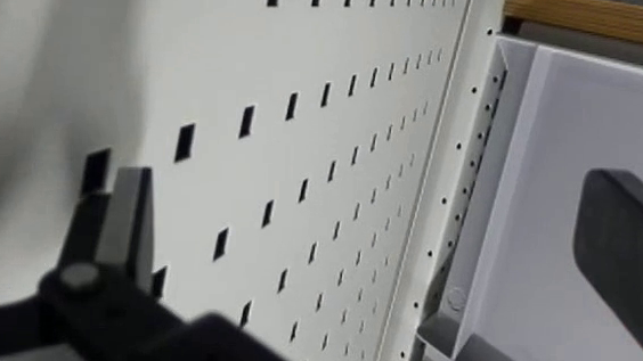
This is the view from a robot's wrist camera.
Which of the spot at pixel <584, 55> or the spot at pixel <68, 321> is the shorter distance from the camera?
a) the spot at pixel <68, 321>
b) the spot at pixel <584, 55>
a)
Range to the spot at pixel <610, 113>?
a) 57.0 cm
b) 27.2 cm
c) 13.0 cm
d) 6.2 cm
a)
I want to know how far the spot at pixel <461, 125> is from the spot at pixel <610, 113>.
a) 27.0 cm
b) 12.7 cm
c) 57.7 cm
b)
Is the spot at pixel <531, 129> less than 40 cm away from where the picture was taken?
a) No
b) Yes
a)
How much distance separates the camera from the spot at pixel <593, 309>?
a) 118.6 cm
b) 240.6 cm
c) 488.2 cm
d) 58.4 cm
d)
